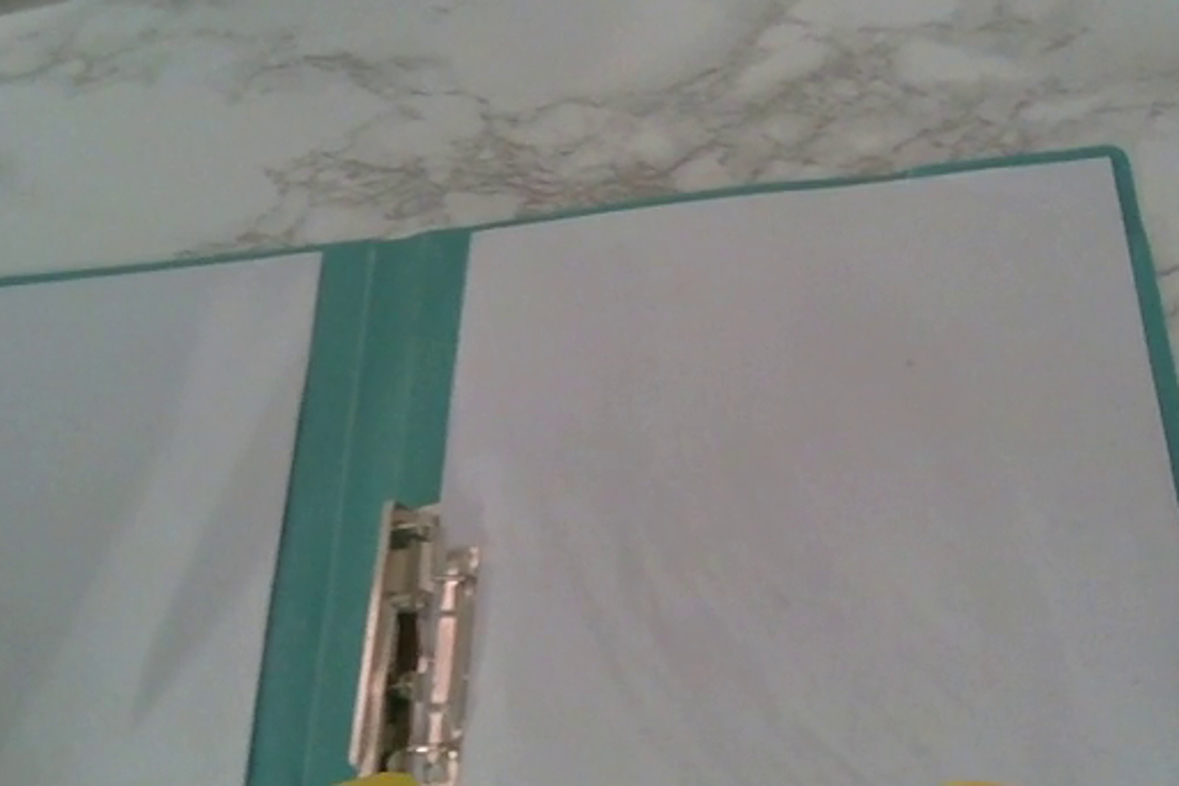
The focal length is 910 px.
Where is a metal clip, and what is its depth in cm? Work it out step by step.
Pixel: (421, 607)
Edge pixels: (366, 639), (469, 653)
Span in pixels = sqrt((469 - 366)^2 + (653 - 639)^2) = 104 px
True span: about 3.0 cm
Depth = focal length * true span / span in pixels = 910 * 3.0 / 104 = 26.2 cm
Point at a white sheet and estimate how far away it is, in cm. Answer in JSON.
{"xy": [814, 490], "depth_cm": 26.1}
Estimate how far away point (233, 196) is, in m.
0.354
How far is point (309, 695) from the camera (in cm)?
27.0
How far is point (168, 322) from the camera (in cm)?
33.7
